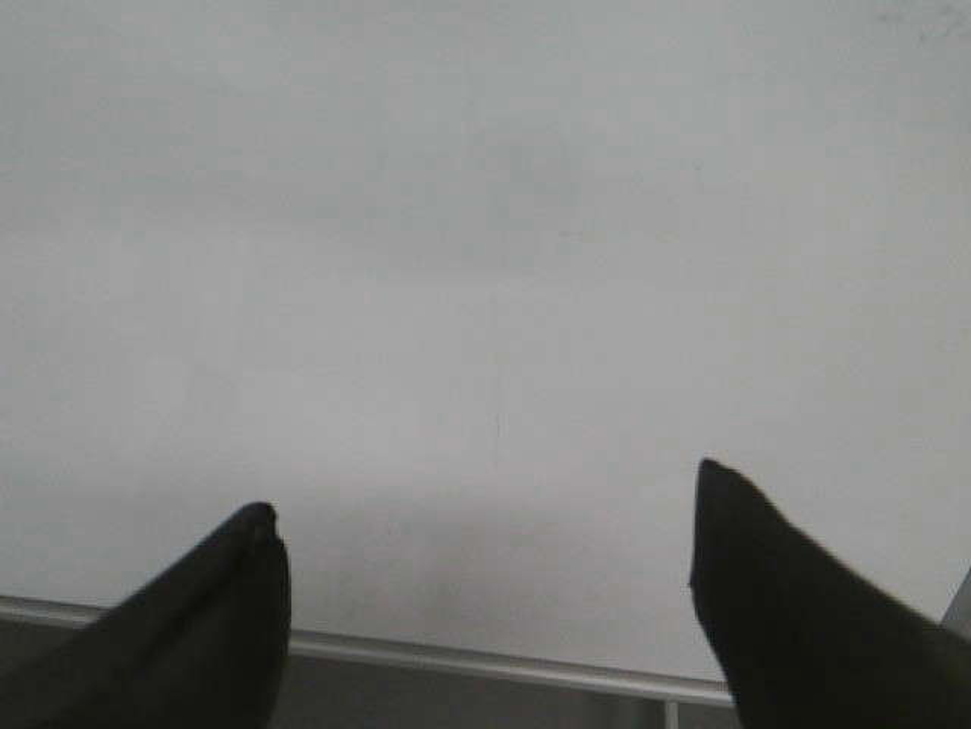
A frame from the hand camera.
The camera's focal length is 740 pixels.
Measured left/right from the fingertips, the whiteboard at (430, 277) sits 0.9 inches left.
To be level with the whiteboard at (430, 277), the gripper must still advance 7.7 inches.
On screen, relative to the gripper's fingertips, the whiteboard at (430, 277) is higher.
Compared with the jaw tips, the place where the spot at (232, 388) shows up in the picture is higher.
